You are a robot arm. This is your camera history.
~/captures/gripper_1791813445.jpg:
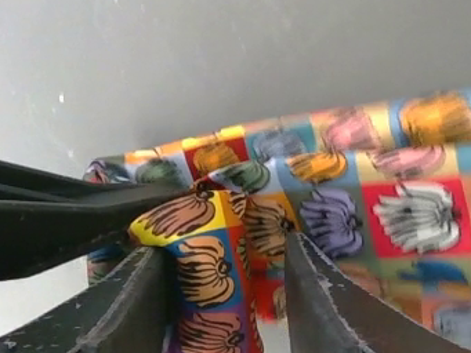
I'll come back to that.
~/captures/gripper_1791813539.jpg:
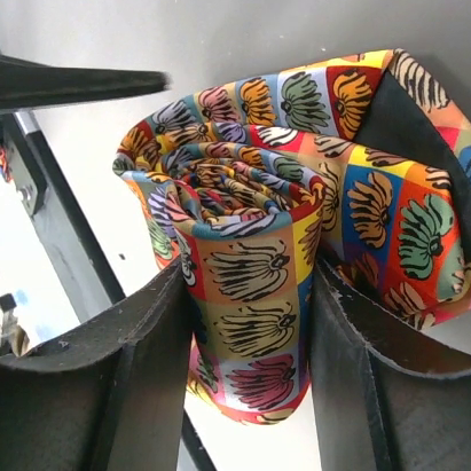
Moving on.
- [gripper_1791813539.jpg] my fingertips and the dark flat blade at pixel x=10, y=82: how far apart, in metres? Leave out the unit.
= 0.086
